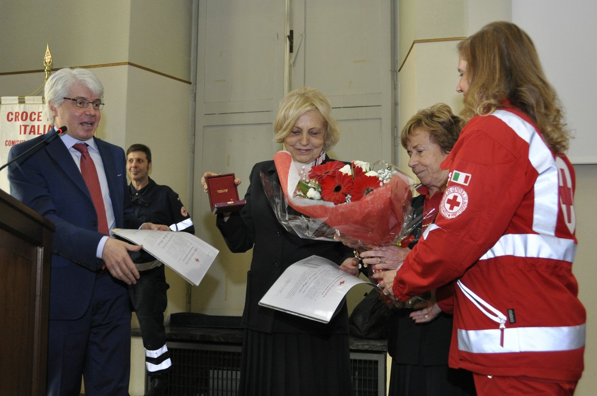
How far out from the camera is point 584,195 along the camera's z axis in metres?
3.67

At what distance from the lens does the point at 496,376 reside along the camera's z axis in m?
1.48

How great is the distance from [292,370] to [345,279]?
0.58 metres

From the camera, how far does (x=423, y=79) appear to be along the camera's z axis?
4.22m

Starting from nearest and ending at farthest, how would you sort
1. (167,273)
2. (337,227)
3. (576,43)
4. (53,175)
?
(337,227) → (53,175) → (576,43) → (167,273)

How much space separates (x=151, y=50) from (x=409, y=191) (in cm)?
396

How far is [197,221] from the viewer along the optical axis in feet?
18.7

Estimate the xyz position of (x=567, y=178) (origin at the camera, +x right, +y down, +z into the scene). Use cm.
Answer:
(70, -5, 160)

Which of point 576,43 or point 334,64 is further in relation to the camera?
point 334,64

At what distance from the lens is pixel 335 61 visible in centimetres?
550

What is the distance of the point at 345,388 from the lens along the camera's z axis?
2.35 m

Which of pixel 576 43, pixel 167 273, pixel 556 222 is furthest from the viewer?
pixel 167 273

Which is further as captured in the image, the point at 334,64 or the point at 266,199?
the point at 334,64

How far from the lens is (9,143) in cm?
462

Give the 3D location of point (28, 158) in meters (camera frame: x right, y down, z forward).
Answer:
(-0.99, -0.14, 2.23)

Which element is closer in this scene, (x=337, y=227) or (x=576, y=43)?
(x=337, y=227)

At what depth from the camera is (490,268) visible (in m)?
1.53

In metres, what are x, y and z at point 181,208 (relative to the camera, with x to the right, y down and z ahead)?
(-0.86, 0.08, 4.54)

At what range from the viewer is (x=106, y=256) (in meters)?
2.12

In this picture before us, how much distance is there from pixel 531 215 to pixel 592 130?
2.41 meters

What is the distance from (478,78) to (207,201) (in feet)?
14.0

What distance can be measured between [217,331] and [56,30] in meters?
3.02

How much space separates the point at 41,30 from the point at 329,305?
15.6 ft
